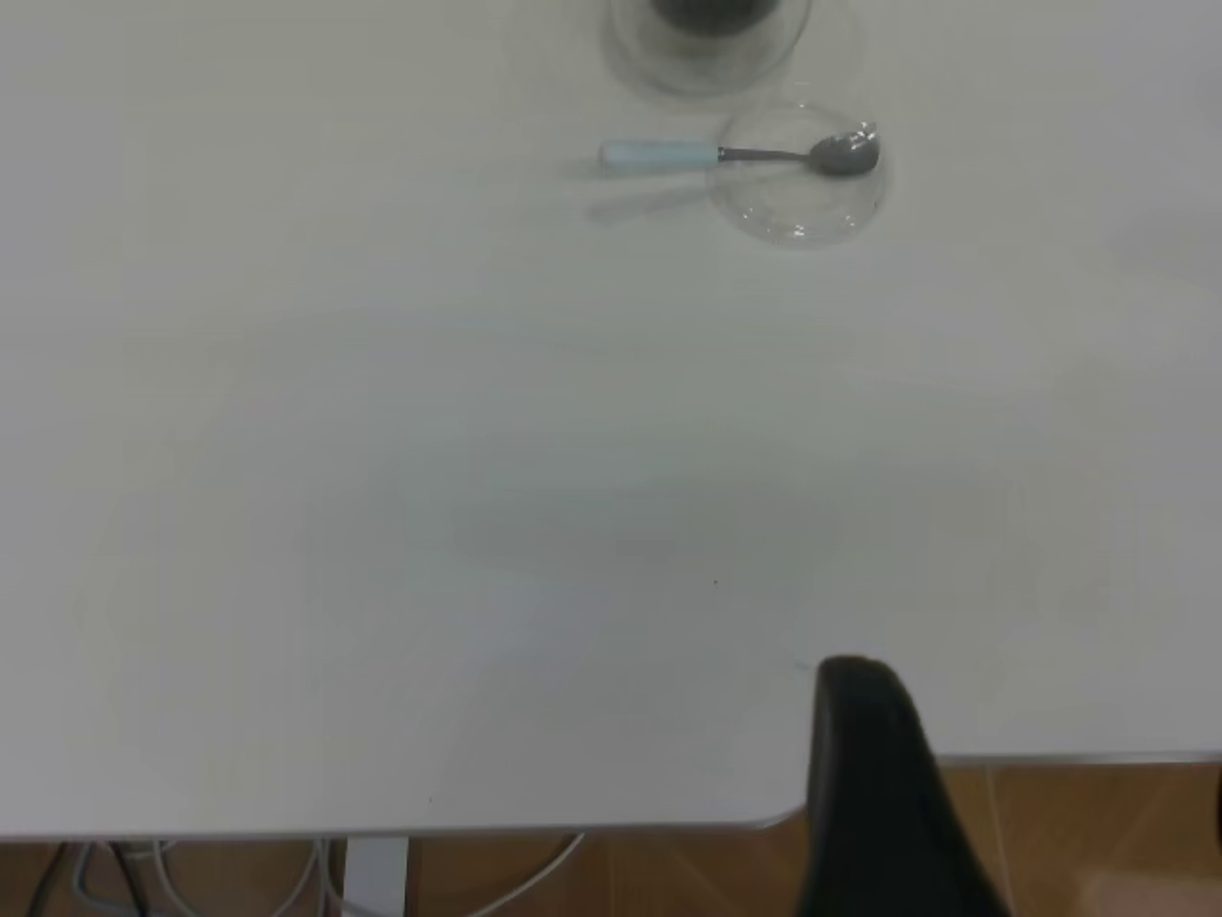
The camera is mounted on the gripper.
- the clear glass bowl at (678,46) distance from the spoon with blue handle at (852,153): 10.2 centimeters
